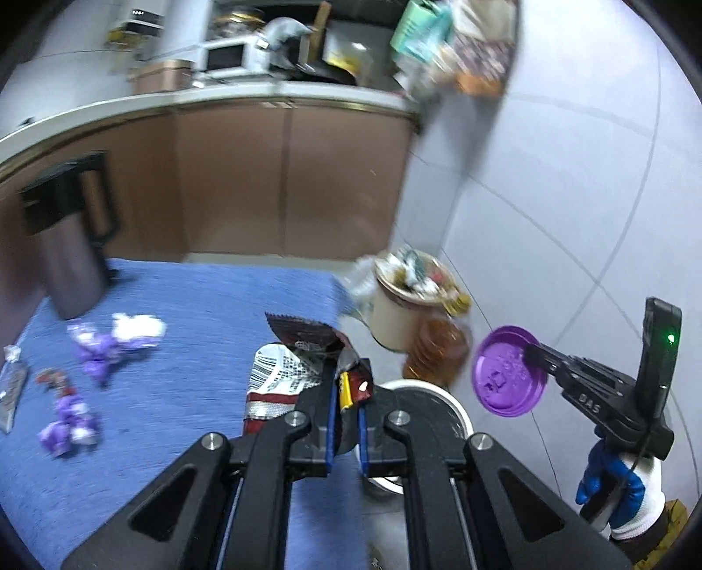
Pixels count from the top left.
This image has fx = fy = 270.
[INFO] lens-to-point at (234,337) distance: 12.6 in
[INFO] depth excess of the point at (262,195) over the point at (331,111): 7.1 in
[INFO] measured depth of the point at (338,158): 35.4 in
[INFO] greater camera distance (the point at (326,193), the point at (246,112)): the point at (326,193)
